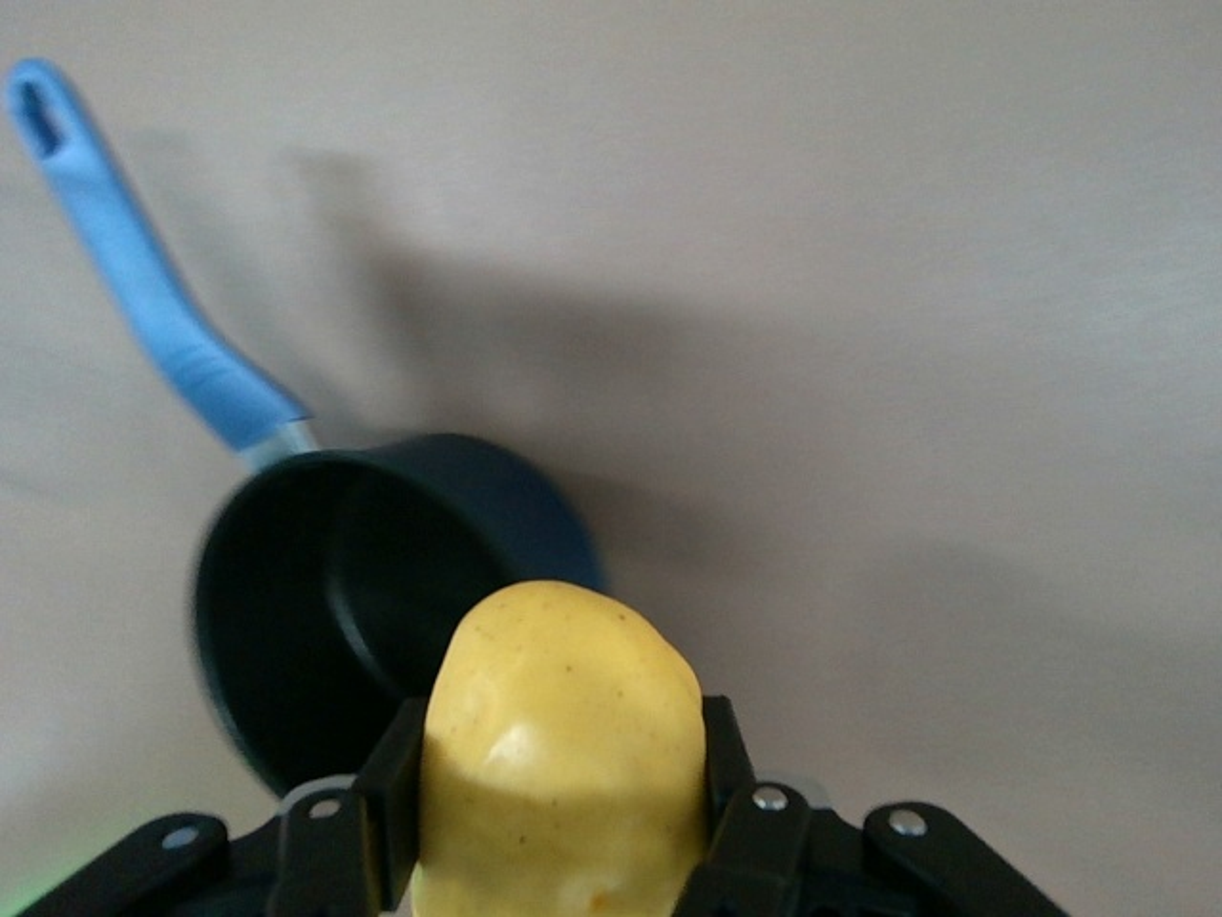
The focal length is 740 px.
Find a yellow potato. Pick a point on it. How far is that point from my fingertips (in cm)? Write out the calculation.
Where the fingertips would meet: pixel (567, 730), depth ≈ 16.4 cm
Yellow potato: pixel (562, 765), depth ≈ 11.9 cm
Ahead = object depth - fingertip depth = 11.9 - 16.4 = -4.5 cm
Right of the fingertips ≈ 0.2 cm
Down from the fingertips ≈ -1.1 cm
Straight-line distance = √(ahead² + right² + down²) = √((-4.5)² + 0.2² + (-1.1)²) = 4.6 cm
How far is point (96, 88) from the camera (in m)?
0.374
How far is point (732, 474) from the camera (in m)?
0.308
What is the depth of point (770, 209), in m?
0.283
